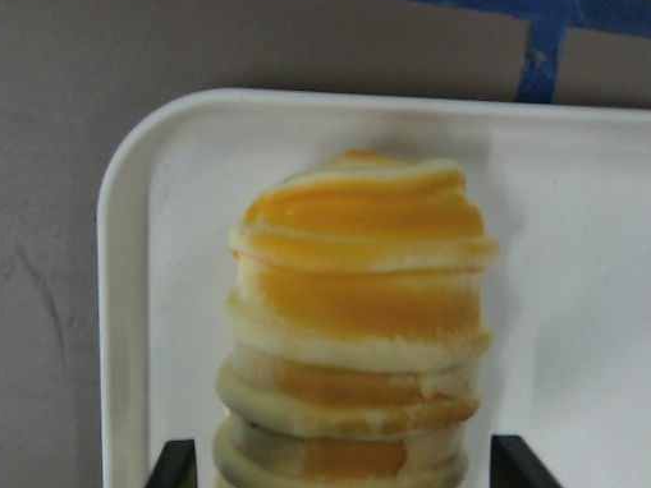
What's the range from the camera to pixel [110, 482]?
170mm
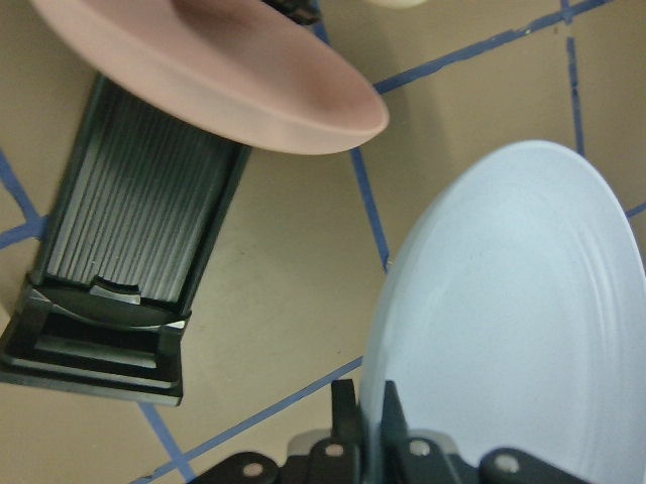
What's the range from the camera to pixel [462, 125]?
431mm
